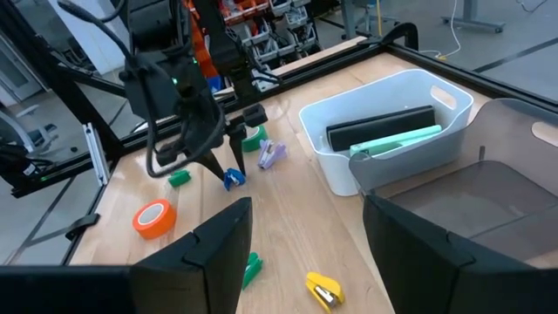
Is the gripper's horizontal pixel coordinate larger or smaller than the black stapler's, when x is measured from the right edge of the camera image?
larger
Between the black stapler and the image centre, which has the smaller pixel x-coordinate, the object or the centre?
the centre
